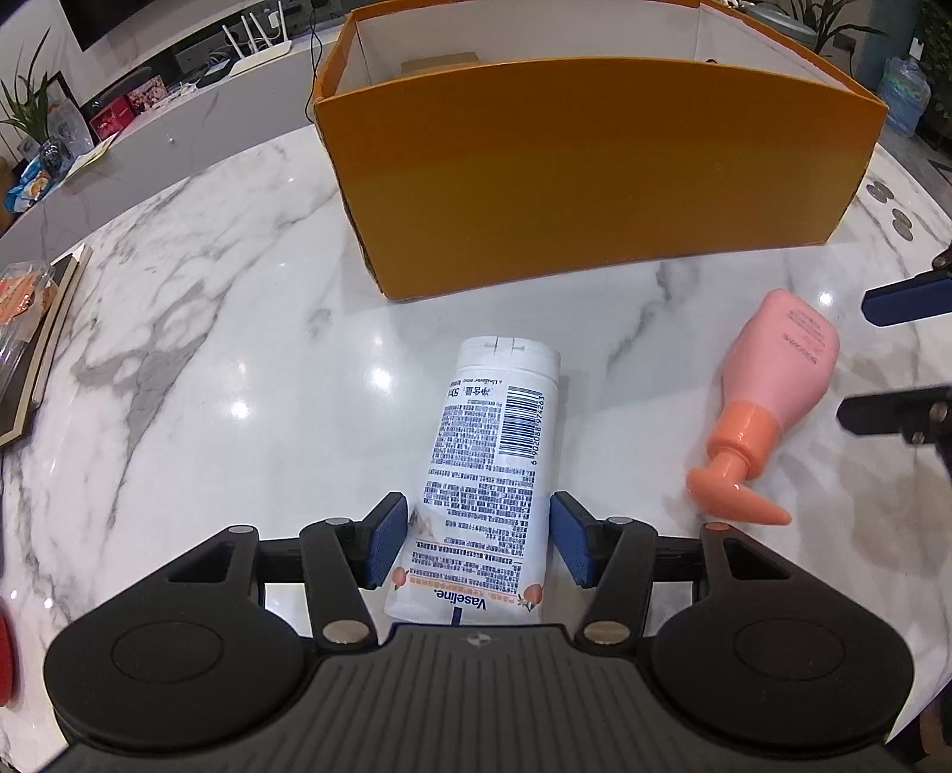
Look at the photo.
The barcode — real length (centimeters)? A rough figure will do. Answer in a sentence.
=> I'd put the barcode at 2 cm.
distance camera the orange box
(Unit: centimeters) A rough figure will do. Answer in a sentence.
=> I'd say 15 cm.
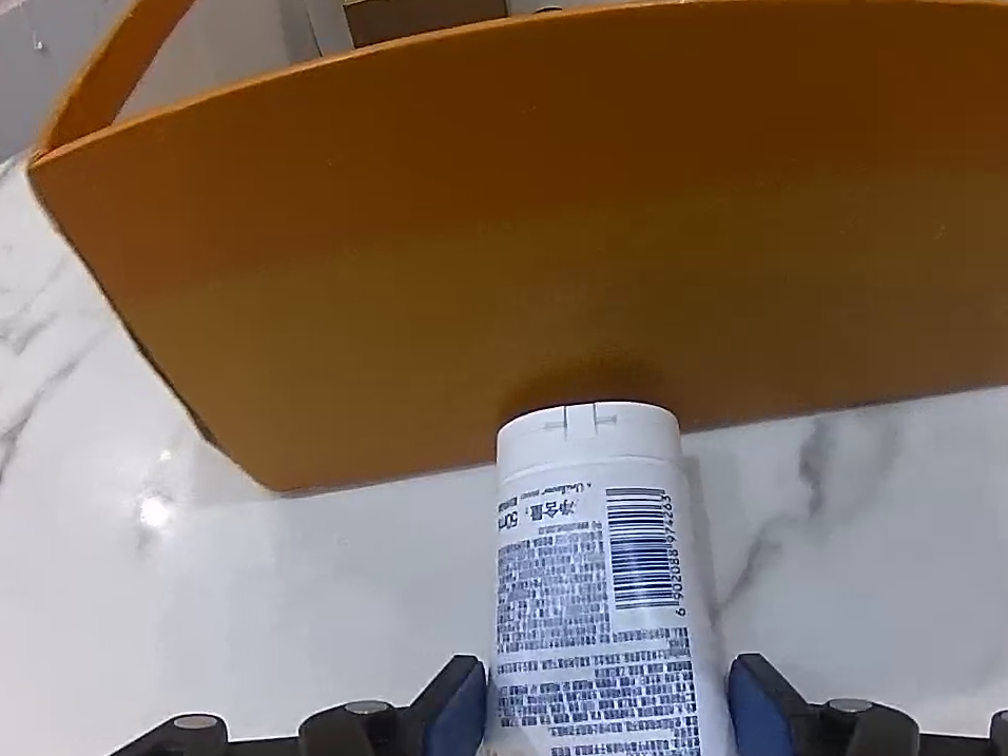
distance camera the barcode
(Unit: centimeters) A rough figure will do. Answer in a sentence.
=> I'd say 16 cm.
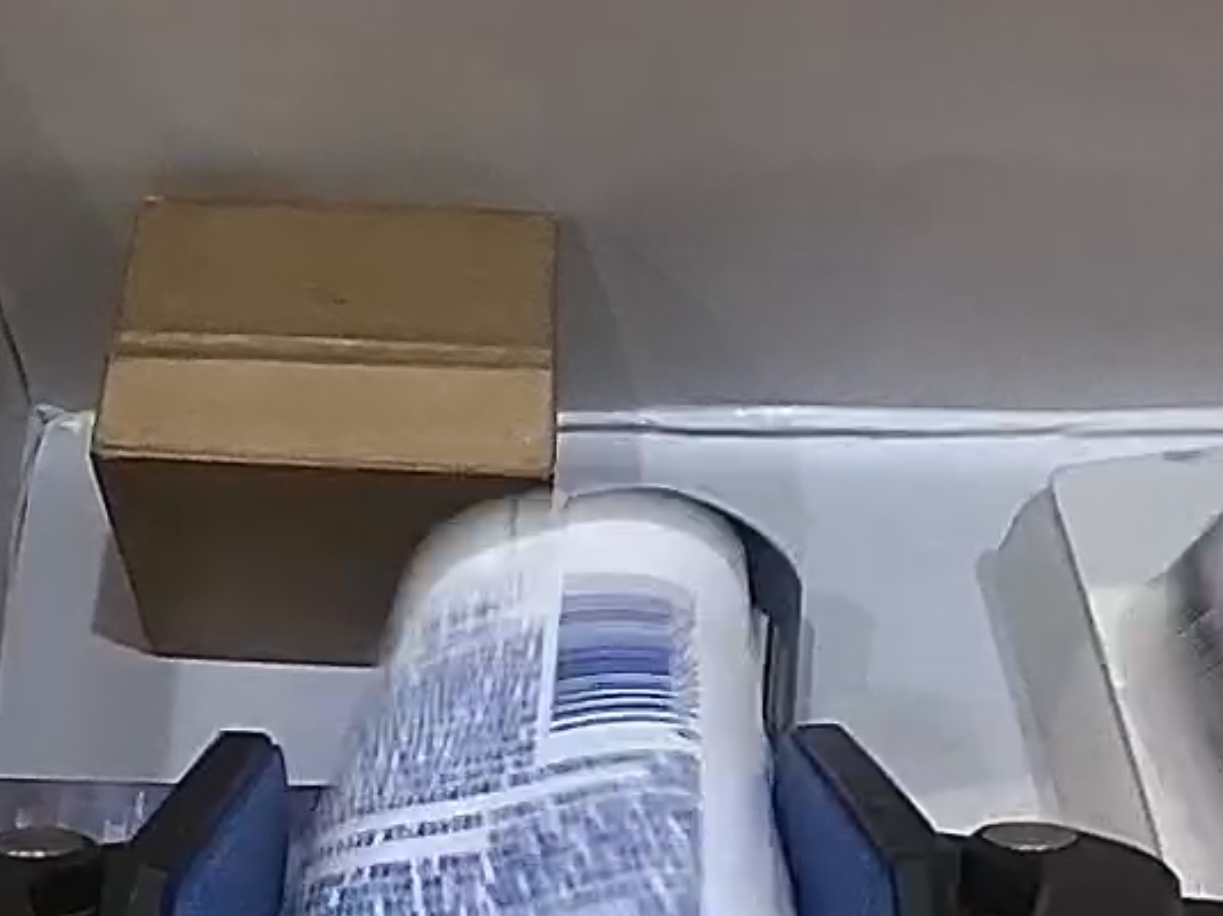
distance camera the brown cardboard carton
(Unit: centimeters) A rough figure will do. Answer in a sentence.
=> I'd say 21 cm.
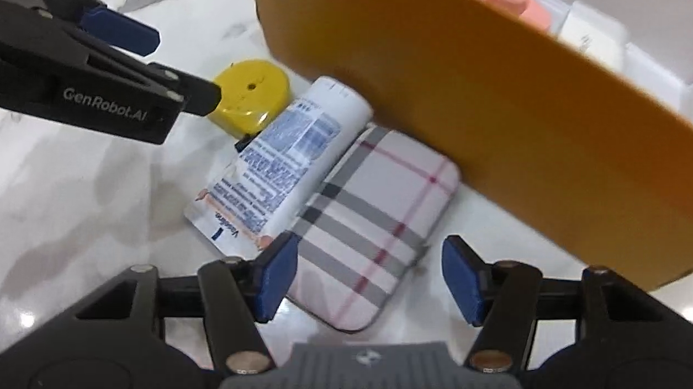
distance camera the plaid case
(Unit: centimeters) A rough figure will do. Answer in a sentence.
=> I'd say 19 cm.
